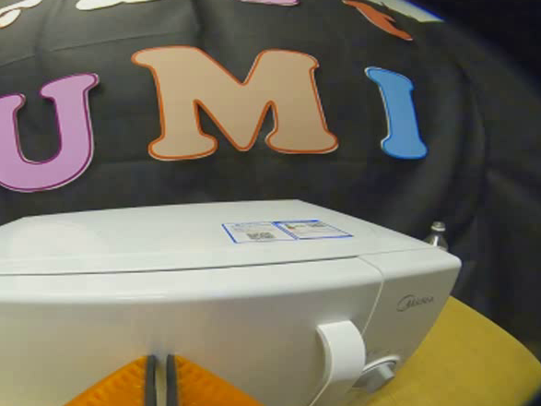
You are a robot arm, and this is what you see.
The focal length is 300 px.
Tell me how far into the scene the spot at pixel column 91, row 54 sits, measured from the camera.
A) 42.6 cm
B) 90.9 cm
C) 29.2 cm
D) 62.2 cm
A)
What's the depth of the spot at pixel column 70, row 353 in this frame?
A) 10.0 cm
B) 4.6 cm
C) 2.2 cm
A)
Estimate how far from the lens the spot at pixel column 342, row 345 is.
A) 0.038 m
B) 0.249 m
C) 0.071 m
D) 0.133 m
D)
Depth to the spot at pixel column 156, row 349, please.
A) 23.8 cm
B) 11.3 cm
B)
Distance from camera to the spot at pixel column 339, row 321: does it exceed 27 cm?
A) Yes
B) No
B)
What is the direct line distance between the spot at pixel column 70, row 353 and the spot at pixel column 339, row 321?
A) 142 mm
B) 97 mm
A)
